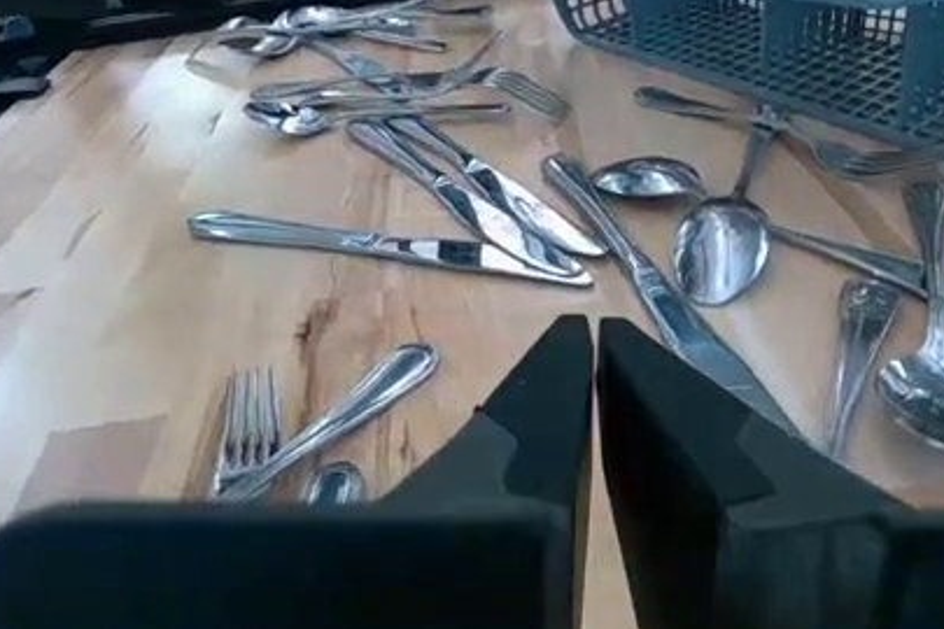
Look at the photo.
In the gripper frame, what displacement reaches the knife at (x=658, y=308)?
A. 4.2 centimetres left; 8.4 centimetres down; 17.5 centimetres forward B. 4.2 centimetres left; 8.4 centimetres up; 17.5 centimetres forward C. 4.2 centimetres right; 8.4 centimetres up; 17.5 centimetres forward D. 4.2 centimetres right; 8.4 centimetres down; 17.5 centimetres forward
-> D
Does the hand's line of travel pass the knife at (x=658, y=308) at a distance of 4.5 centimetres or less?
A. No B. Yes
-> A
